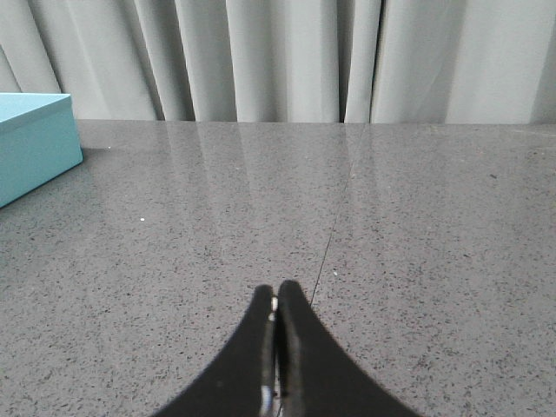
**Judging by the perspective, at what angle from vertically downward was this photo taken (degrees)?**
60

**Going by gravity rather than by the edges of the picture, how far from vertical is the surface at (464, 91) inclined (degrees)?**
2

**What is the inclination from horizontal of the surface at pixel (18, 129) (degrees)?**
83

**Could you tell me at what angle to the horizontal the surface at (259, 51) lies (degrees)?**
88

